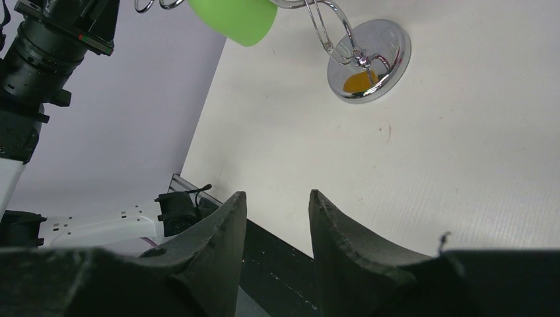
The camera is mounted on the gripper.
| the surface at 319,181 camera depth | 505 mm |
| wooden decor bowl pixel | no wooden decor bowl in this image |
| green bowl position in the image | 234,20 |
